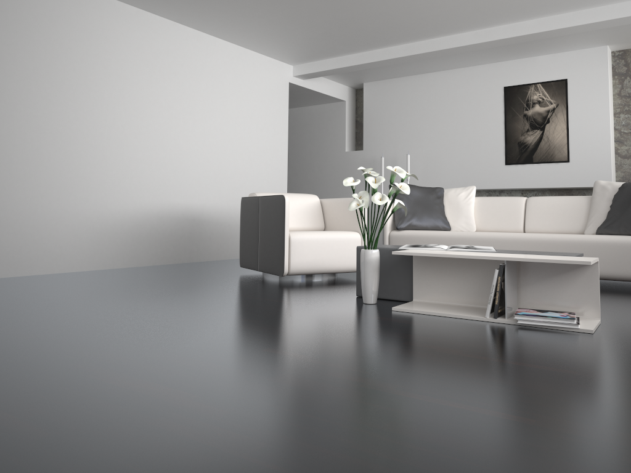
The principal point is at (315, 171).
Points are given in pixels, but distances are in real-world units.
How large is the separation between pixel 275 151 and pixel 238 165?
0.69 meters

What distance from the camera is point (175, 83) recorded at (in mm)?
5625

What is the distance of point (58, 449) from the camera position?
3.79 feet

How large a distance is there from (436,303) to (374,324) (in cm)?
67

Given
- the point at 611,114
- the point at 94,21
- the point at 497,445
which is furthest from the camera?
the point at 611,114

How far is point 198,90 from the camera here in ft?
19.3

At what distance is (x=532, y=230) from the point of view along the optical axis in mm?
4806

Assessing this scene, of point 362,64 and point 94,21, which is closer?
point 94,21

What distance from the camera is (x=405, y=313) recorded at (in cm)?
284

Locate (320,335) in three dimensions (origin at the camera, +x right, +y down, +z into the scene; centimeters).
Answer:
(2, 69, 229)

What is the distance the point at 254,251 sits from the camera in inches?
176

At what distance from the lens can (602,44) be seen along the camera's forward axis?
622 cm

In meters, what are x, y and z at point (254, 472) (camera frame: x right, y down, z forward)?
(-0.12, 0.59, 1.06)

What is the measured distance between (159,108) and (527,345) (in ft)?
14.1

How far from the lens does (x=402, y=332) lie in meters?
2.36

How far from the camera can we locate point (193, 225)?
226 inches

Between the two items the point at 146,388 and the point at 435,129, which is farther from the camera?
the point at 435,129

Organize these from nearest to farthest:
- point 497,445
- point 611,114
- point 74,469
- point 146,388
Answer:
point 74,469, point 497,445, point 146,388, point 611,114

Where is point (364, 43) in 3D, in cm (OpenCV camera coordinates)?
(57, -148, 628)

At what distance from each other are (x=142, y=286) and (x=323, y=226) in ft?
5.59

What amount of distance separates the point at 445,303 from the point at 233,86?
4069 millimetres

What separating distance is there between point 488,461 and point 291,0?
4534 mm

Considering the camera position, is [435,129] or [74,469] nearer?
[74,469]
